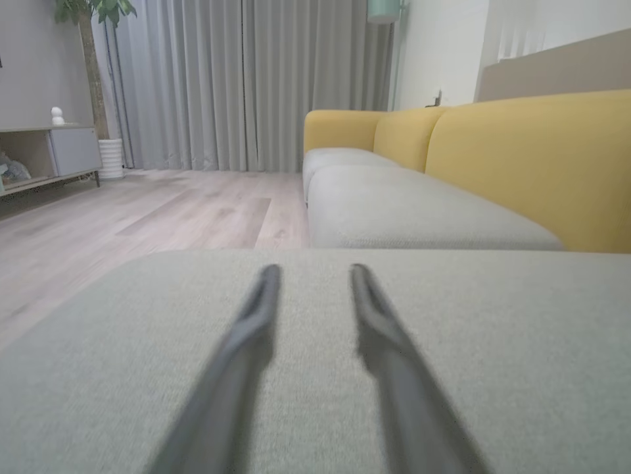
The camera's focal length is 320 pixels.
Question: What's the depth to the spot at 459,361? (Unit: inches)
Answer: 10.3 inches

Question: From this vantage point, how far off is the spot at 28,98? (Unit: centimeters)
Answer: 228.4 centimeters

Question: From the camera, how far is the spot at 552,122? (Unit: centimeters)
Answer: 86.4 centimeters

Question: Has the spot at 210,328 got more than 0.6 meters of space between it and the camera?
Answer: No

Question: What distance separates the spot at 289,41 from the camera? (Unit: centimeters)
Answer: 339.7 centimeters

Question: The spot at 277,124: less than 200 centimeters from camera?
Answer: No

